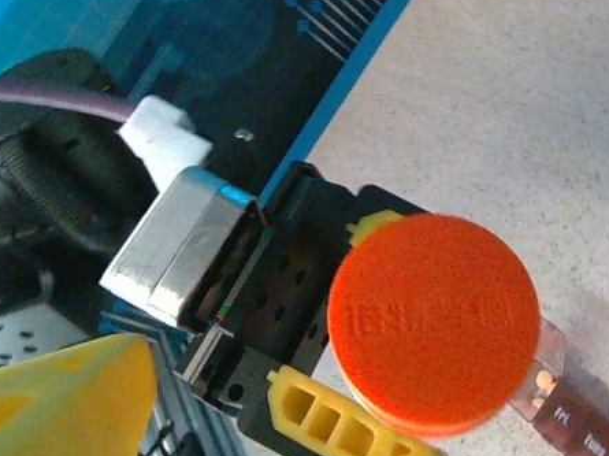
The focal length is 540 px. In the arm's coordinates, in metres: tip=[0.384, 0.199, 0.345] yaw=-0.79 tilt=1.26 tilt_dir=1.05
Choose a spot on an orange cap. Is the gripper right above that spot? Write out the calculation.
Orange cap: at (433, 300)
Where the gripper would land: (480, 402)
Error right in the picture: about -0.005 m
Error up in the picture: about 0.022 m
Picture right, in the arm's axes = (cos(yaw), sin(yaw)) = (cos(-0.79), sin(-0.79)) = (0.704, -0.710)
Picture up, in the arm's axes = (-sin(yaw), cos(yaw)) = (0.710, 0.704)
Move = error right * picture right + error up * picture up = -0.005 * (0.704, -0.710) + 0.022 * (0.710, 0.704) = (0.012, 0.019) m
Goal = tip + move = (0.384, 0.199) + (0.012, 0.019) = (0.396, 0.218) m
Distance to move = sqrt(0.012^2 + 0.019^2) = 0.022 m
Lined up (within 0.02 m)? 0.022 >= 0.02, so no
